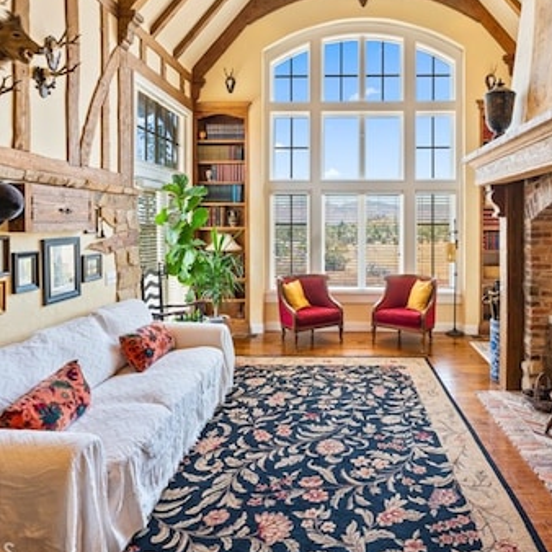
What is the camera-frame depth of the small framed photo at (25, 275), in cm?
297.9
